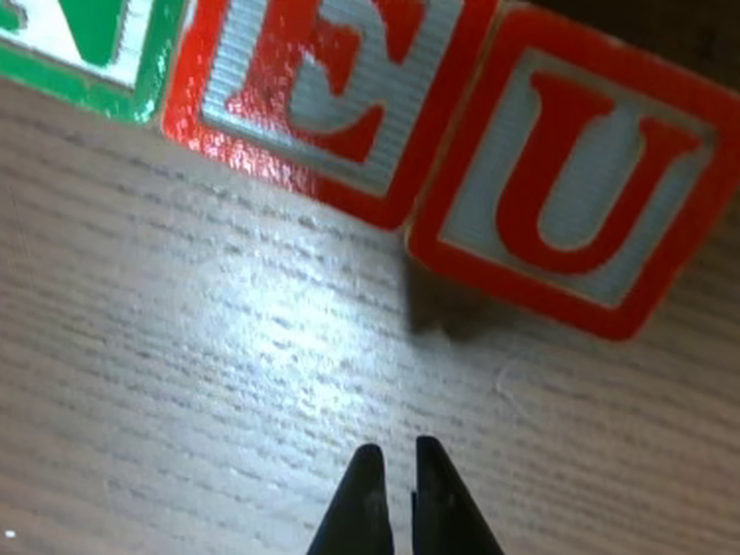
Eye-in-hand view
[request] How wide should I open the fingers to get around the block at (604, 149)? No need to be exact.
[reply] 3cm
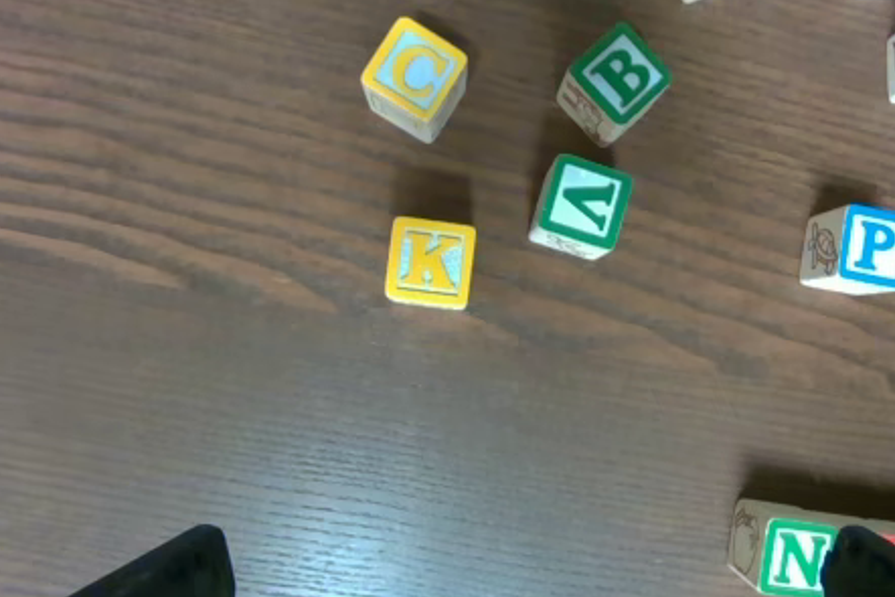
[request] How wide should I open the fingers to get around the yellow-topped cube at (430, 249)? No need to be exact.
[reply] 3cm
